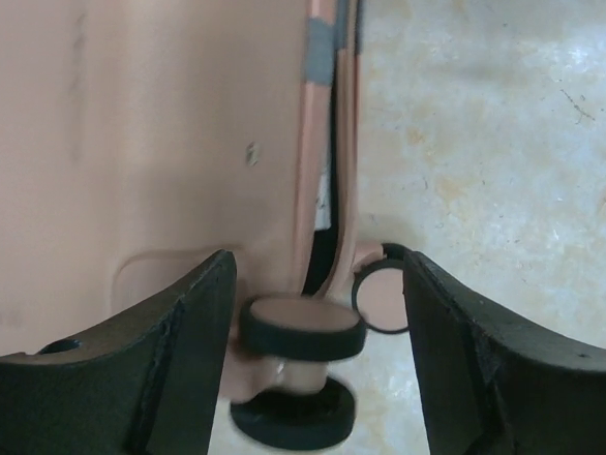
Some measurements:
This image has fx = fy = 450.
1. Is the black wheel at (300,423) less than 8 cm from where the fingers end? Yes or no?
yes
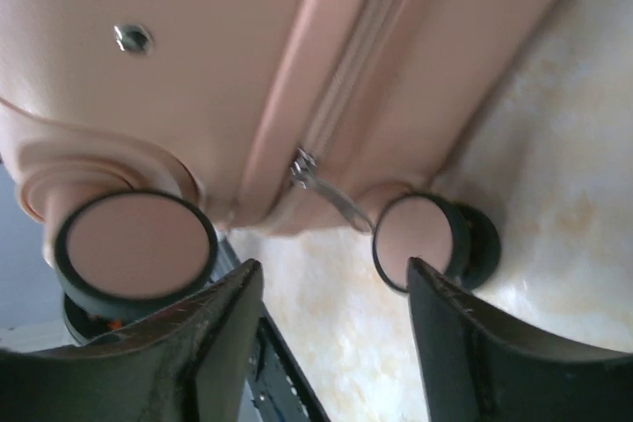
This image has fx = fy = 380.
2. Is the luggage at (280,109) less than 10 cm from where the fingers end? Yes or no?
yes
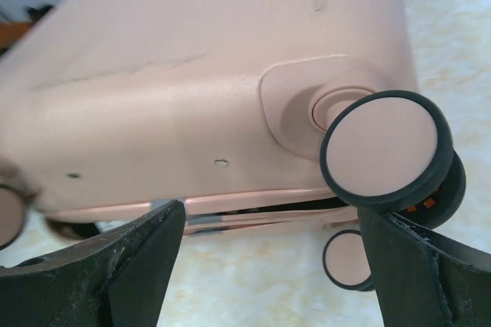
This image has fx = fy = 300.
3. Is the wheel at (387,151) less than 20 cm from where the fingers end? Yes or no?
yes
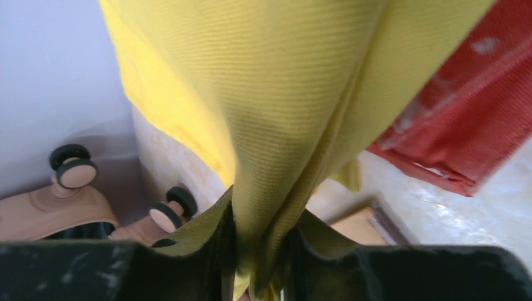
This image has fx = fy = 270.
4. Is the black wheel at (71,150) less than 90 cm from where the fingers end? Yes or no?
yes
